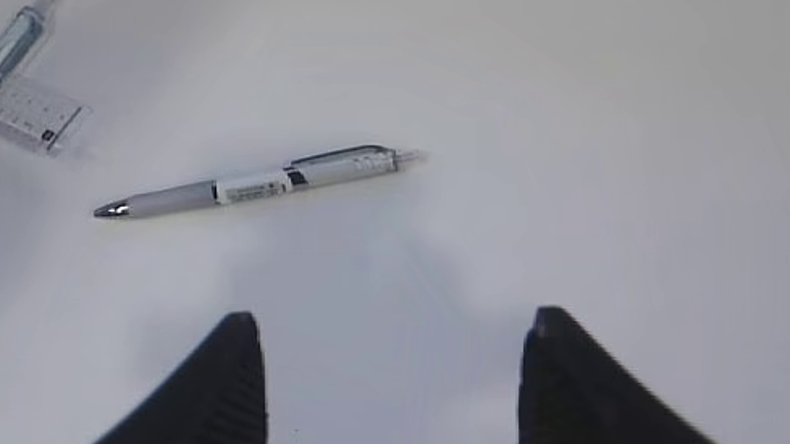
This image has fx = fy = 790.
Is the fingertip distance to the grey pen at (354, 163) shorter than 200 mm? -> no
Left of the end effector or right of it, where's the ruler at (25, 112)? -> left
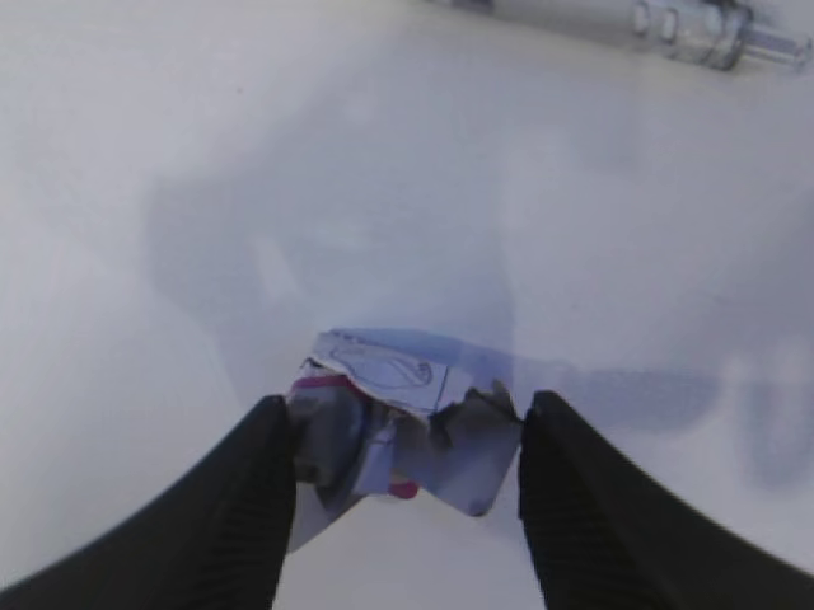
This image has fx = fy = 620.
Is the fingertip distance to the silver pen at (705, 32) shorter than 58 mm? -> no
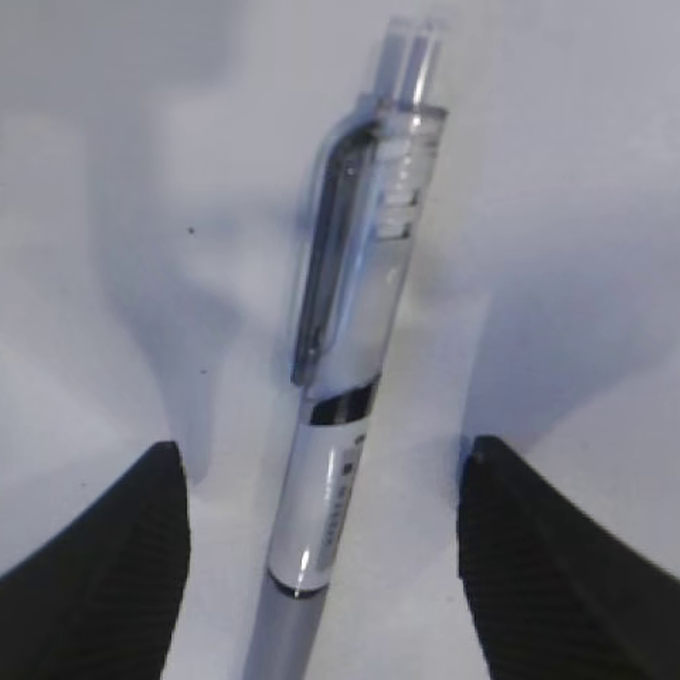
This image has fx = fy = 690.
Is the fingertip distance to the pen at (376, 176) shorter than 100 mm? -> yes
